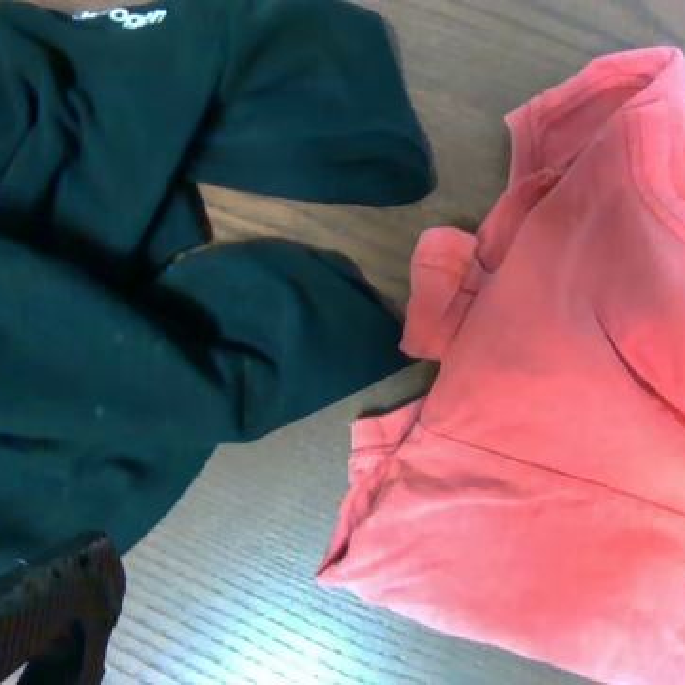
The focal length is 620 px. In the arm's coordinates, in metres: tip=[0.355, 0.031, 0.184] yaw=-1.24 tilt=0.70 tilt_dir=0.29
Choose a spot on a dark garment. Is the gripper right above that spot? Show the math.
Dark garment: at (39, 362)
Going straight down, the gripper lands at: (398, 521)
Offset right in the picture: about -0.150 m
Offset up in the picture: about 0.063 m
Picture right, in the arm's axes = (cos(yaw), sin(yaw)) = (cos(-1.24), sin(-1.24)) = (0.325, -0.946)
Picture up, in the arm's axes = (-sin(yaw), cos(yaw)) = (0.946, 0.325)
Move = offset right * picture right + offset up * picture up = -0.150 * (0.325, -0.946) + 0.063 * (0.946, 0.325) = (0.011, 0.162) m
Goal = tip + move = (0.355, 0.031) + (0.011, 0.162) = (0.366, 0.193) m
Length of the move = sqrt(0.011^2 + 0.162^2) = 0.162 m
Lined up (within 0.02 m)? 0.162 >= 0.02, so no
